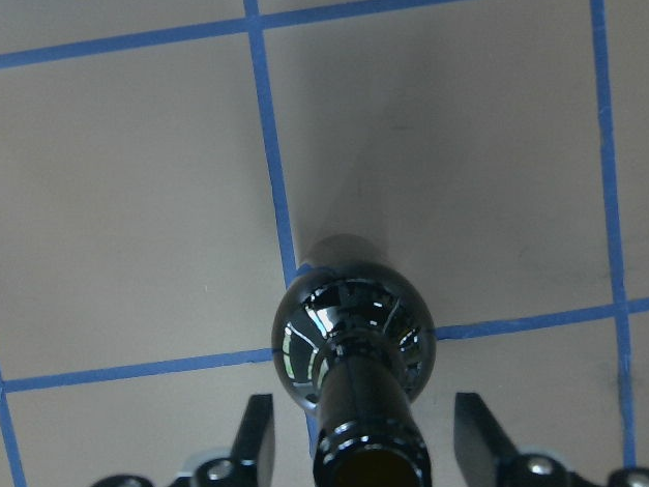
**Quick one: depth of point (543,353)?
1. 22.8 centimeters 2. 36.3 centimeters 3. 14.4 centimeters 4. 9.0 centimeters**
2. 36.3 centimeters

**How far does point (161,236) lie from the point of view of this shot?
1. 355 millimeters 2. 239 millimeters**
1. 355 millimeters

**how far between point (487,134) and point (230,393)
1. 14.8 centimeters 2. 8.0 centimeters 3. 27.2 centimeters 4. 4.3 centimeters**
3. 27.2 centimeters

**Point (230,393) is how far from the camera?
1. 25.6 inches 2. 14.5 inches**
2. 14.5 inches

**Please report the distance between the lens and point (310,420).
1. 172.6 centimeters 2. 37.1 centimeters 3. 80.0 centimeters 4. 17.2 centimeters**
2. 37.1 centimeters

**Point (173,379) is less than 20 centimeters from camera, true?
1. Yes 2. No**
2. No

